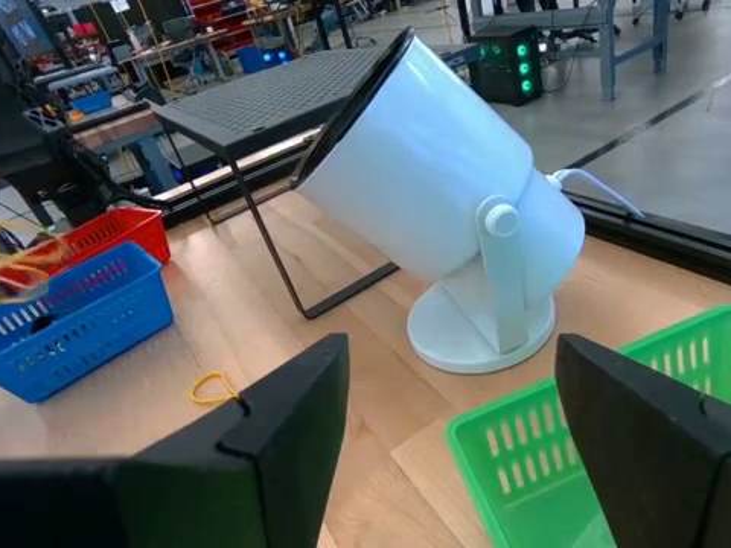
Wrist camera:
Q1. Is the strip of image to the left of the green basket near column 727, row 352 narrower than the strip to its right?
A1. no

Q2. If this photo were placed immediately to the left of another photo, would the green basket near column 727, row 352 be closer to the join than to this photo's outer edge?
A2. yes

